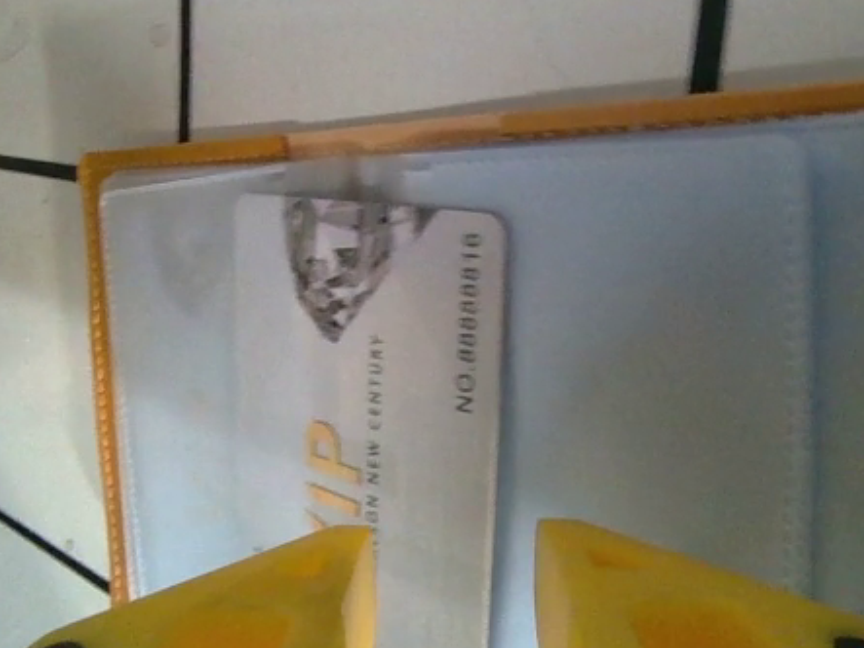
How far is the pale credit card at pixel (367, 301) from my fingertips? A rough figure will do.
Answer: 0.04m
